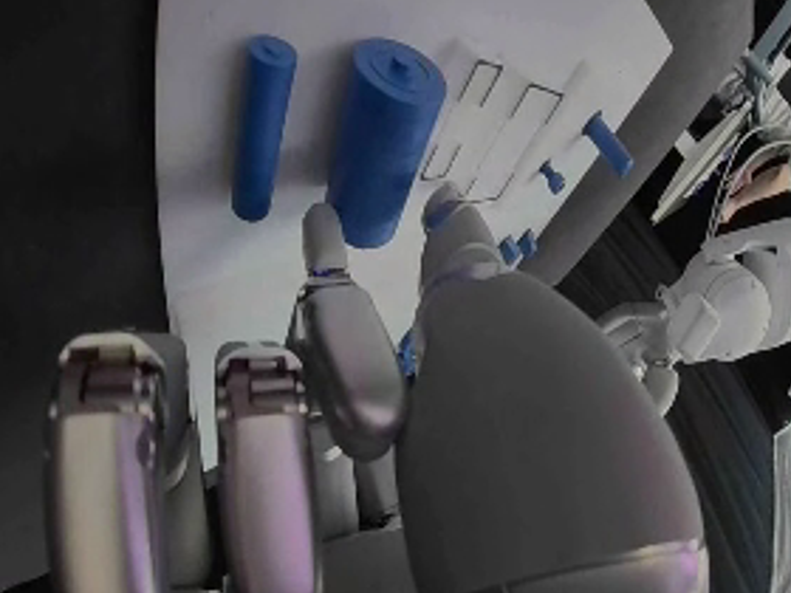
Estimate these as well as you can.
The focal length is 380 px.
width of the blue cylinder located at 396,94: 1 in
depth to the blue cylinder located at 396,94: 4 in
